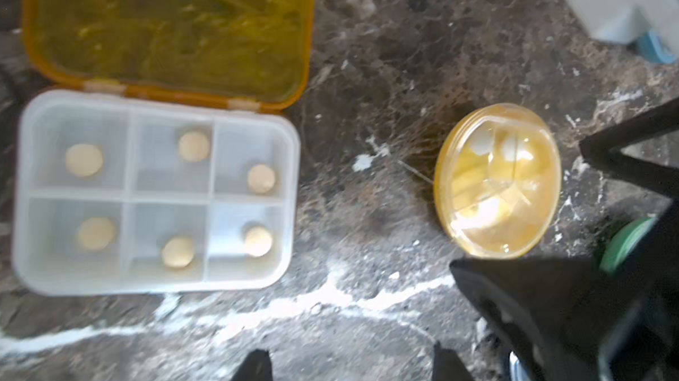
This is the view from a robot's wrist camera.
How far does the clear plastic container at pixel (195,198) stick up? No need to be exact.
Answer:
16mm
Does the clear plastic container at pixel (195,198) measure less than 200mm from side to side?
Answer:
Yes
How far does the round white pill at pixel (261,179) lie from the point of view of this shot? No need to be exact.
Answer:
161mm
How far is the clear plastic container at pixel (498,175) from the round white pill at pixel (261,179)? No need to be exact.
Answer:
124mm
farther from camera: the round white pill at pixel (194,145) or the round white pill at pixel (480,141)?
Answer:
The round white pill at pixel (480,141)
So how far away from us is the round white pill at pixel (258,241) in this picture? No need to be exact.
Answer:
162mm
